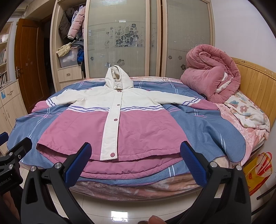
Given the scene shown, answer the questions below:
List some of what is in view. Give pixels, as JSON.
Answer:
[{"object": "wooden headboard", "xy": [255, 86]}, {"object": "orange bag", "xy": [257, 174]}]

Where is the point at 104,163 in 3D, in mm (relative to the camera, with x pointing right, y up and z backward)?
(-95, -158, -285)

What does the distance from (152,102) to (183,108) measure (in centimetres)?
17.7

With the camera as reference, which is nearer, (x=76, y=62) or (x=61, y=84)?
(x=76, y=62)

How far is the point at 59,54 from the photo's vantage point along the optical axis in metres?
1.07

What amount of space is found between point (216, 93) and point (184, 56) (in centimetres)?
78.6

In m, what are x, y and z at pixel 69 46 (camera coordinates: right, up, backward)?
(-0.944, 0.930, -1.065)

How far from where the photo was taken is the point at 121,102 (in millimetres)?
603

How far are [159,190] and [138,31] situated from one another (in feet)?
4.81

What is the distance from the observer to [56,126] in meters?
0.35

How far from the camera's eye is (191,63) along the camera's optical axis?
95.5 cm

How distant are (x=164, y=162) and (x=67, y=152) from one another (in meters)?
0.31

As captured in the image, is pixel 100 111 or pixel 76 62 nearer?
pixel 100 111

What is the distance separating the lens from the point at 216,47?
1006mm

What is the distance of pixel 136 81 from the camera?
1.01m

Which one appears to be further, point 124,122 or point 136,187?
point 124,122

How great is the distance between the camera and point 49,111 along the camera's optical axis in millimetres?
483

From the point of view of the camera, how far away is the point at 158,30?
41.04 inches
